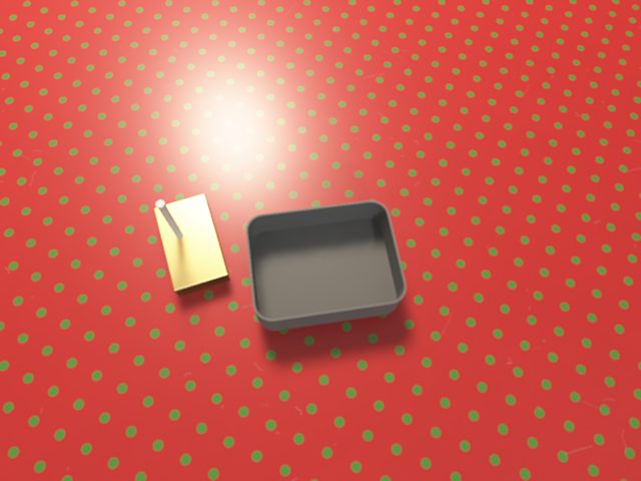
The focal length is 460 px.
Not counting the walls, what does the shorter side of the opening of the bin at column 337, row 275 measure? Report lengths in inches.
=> About 3.4 inches
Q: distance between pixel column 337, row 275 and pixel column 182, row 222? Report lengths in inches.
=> About 5.5 inches
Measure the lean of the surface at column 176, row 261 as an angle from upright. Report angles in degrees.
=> About 90°
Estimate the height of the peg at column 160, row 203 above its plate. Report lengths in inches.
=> About 2.3 inches
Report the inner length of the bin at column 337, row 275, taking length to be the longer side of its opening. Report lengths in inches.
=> About 4.6 inches
